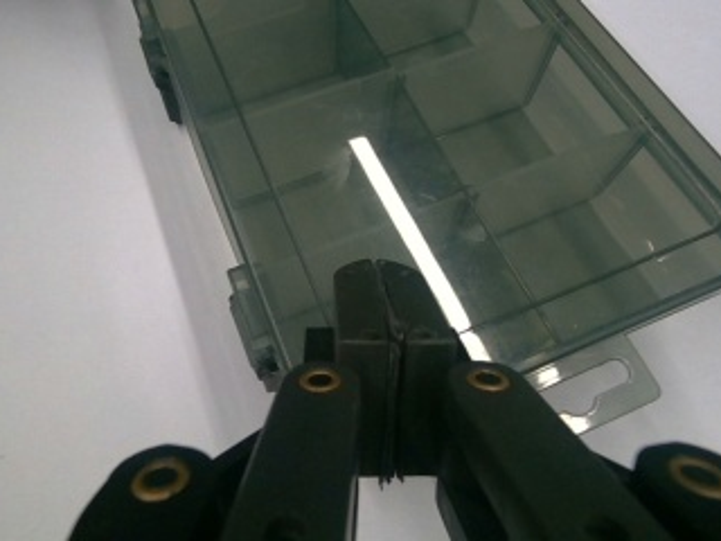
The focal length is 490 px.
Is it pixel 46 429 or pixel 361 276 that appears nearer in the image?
pixel 361 276

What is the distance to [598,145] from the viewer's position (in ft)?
0.499

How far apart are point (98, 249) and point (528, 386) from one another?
0.157 m

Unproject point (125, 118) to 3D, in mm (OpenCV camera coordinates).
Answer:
(-98, -63, 196)

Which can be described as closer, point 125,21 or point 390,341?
point 390,341

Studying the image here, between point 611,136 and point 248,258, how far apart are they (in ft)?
0.378

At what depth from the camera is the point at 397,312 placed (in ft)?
0.289

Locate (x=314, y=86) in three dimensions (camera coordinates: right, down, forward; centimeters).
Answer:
(-2.0, -7.7, 20.3)

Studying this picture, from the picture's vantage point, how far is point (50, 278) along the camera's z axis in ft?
0.542

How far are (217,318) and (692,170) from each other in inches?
6.03

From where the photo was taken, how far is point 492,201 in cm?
15.3

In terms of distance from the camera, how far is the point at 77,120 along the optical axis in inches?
7.67

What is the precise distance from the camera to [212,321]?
0.162m

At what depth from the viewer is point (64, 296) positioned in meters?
0.163

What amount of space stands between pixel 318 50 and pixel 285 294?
119 mm

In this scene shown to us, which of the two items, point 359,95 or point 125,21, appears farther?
point 125,21

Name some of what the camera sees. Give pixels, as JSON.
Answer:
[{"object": "box", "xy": [463, 170]}]

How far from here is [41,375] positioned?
151mm
